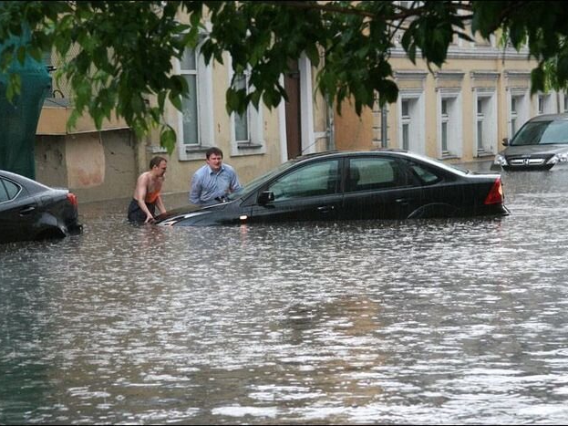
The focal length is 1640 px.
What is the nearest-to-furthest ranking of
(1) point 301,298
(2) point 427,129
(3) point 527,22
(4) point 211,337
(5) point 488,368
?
(3) point 527,22
(5) point 488,368
(4) point 211,337
(1) point 301,298
(2) point 427,129

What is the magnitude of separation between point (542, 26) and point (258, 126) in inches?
1111

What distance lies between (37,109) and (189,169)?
7.66m

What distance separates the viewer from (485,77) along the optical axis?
49303 millimetres

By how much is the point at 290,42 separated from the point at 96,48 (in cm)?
103

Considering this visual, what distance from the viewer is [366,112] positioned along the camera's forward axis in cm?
4327

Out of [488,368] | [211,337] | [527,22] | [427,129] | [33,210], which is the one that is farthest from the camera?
[427,129]

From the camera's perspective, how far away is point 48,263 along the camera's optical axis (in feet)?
58.2

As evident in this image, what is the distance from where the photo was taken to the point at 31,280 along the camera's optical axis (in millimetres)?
15846

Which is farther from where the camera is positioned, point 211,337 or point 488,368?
point 211,337

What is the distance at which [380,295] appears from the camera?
13916mm

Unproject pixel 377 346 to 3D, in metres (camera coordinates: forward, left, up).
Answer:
(10.69, -0.61, -0.87)

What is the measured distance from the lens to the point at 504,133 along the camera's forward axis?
50.8 m

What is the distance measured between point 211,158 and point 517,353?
12.2m

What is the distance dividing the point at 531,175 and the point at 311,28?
87.1ft

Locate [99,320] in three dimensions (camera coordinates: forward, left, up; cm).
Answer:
(1257, 141, -83)

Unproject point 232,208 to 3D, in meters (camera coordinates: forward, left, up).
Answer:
(20.29, 0.63, 0.06)

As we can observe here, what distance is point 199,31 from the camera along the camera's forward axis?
907 cm

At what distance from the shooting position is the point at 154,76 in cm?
859

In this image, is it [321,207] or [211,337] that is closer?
[211,337]

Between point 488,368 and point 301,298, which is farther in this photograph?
point 301,298

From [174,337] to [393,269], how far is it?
5.14 m

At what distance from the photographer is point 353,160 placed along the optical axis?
20.4m
